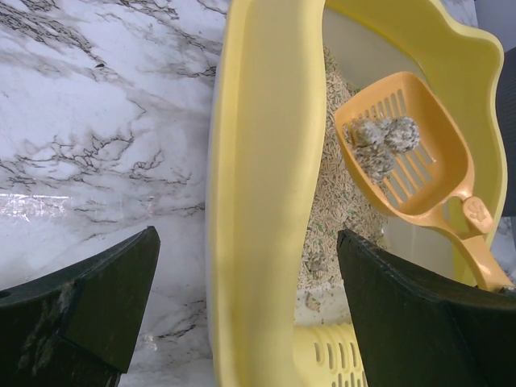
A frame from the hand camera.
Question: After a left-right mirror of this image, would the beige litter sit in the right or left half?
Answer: left

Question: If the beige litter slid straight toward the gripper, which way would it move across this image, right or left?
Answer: left

